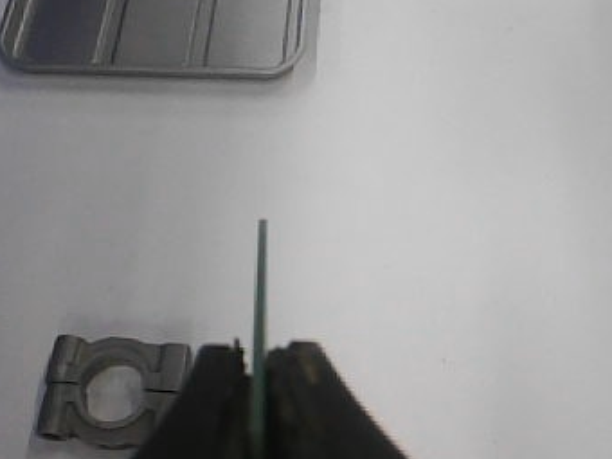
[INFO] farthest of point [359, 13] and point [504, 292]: Point [359, 13].
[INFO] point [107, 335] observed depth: 35.0 cm.
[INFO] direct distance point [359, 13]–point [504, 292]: 15.7 cm.
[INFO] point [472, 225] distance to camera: 37.6 cm.
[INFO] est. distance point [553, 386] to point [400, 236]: 8.3 cm.
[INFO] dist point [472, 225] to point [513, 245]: 1.8 cm.
